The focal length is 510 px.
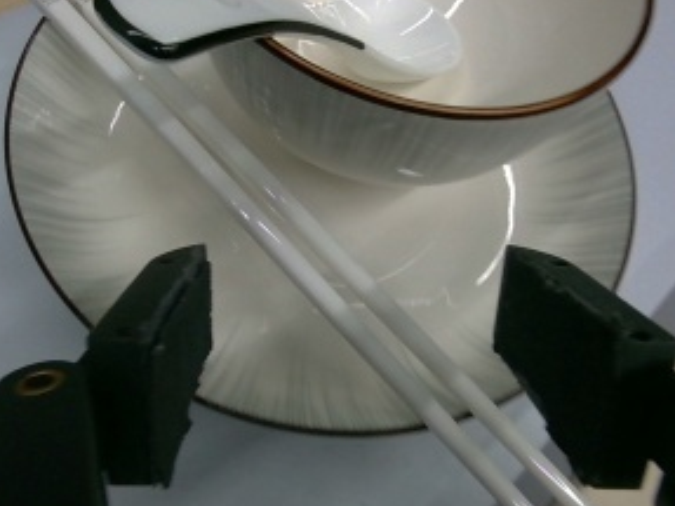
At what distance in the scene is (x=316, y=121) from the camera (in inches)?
4.32

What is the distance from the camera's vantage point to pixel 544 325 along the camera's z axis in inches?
3.44

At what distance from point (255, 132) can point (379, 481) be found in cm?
11.5

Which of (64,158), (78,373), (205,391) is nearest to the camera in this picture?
(78,373)

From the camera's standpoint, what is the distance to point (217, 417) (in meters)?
0.143

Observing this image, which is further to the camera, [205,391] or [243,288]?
[243,288]

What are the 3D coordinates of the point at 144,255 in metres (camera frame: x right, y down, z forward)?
(-0.054, 0.001, 0.141)

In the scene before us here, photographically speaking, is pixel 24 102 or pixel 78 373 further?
pixel 24 102

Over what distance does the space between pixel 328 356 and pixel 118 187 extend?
0.260ft

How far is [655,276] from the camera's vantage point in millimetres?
188

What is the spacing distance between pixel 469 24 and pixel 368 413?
0.122m

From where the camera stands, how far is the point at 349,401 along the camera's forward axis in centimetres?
12.8

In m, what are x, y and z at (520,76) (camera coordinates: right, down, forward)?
(0.053, -0.051, 0.150)

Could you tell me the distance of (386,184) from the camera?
13.8 cm

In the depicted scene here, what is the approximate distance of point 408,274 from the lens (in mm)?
163

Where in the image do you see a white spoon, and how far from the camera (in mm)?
[224, 5], 85 mm

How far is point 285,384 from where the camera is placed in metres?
0.128
